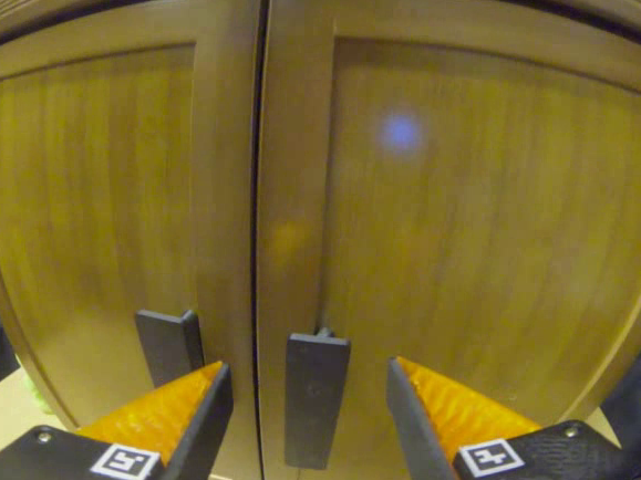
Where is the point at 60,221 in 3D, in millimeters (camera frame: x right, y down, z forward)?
(-185, -12, 205)

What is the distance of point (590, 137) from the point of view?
135mm

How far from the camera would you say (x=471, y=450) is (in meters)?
0.068

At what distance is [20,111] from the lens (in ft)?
0.570

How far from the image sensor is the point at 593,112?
13.0 centimetres

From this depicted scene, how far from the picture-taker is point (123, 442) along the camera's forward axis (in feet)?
0.242

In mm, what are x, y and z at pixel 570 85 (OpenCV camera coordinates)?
(124, -83, 127)

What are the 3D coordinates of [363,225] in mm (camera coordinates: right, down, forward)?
(22, -8, 181)

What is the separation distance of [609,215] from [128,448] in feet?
0.769

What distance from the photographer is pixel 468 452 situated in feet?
0.220

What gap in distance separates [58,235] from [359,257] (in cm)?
21.3

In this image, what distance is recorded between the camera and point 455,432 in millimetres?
86

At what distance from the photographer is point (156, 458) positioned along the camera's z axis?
0.214ft

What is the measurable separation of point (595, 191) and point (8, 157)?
391mm

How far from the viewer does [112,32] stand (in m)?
0.148
